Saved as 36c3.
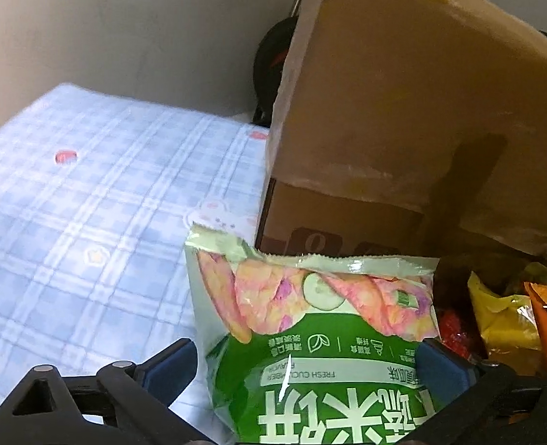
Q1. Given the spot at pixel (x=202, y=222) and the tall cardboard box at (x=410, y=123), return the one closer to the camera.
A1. the tall cardboard box at (x=410, y=123)

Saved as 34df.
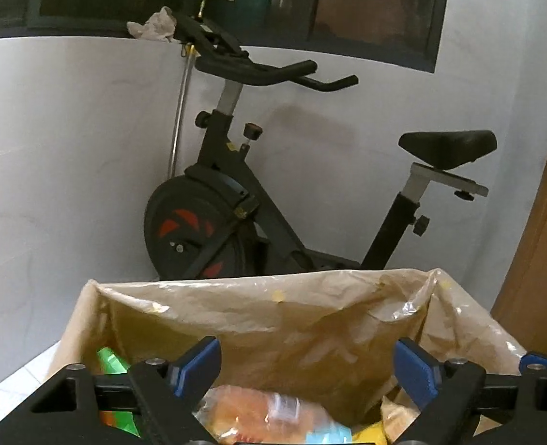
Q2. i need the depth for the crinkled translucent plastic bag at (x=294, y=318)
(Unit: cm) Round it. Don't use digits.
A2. twenty-five centimetres

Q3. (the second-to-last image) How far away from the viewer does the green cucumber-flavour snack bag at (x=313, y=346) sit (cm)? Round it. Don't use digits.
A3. twelve centimetres

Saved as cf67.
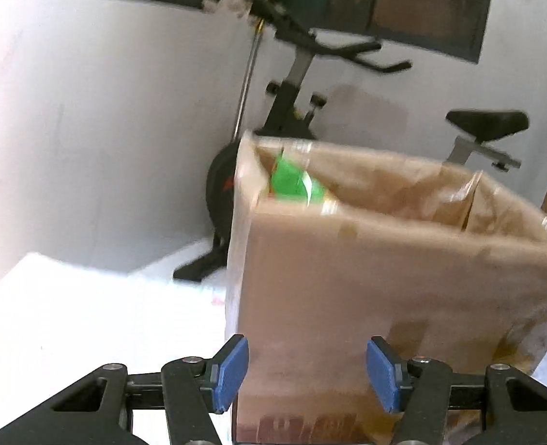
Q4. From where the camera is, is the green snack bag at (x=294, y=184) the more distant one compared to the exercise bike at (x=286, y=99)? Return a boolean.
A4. false

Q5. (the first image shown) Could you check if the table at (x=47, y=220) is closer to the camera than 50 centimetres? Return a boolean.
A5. true

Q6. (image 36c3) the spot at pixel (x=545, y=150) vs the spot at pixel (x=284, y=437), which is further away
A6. the spot at pixel (x=545, y=150)

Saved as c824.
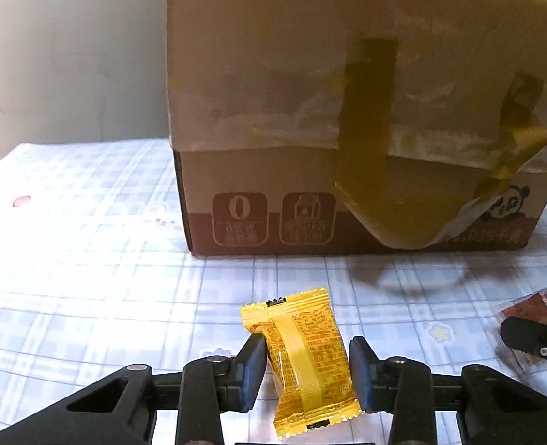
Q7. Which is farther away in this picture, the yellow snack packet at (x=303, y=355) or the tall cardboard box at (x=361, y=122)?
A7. the tall cardboard box

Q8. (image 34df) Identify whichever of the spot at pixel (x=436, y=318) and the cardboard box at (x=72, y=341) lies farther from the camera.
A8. the spot at pixel (x=436, y=318)

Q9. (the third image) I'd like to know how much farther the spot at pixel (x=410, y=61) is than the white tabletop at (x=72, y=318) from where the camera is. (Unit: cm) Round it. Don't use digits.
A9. sixty-eight centimetres

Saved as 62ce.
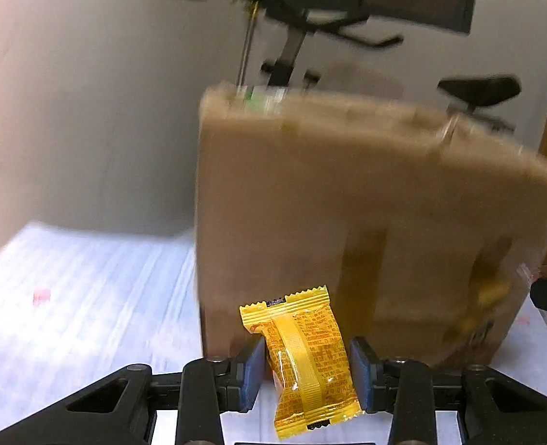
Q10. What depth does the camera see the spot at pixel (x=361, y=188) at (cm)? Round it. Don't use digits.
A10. twenty centimetres

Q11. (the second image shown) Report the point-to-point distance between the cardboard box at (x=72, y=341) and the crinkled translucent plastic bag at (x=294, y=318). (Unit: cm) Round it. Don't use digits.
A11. fifteen centimetres

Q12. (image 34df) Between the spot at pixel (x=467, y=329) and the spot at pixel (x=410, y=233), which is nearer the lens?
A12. the spot at pixel (x=467, y=329)

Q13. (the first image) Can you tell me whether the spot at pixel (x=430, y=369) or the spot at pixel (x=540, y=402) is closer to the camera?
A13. the spot at pixel (x=540, y=402)

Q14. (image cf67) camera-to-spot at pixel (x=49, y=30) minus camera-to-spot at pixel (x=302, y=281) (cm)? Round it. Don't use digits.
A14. fifty-three centimetres

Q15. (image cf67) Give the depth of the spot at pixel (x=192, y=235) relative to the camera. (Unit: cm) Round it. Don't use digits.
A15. one hundred fifty-four centimetres

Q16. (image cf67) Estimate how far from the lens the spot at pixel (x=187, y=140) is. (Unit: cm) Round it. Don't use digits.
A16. one hundred thirty-four centimetres

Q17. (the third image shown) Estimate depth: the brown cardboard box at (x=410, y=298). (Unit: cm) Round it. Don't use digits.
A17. twenty-one centimetres

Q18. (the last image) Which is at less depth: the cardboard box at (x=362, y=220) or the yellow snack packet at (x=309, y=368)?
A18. the yellow snack packet

